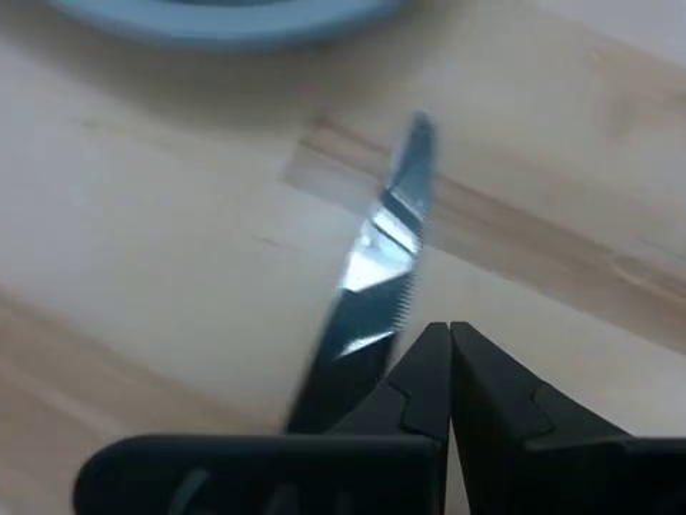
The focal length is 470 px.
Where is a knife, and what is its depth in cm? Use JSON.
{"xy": [370, 292], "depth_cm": 11.1}
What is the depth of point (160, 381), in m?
0.102
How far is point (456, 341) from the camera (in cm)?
9.3
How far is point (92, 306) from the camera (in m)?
0.105
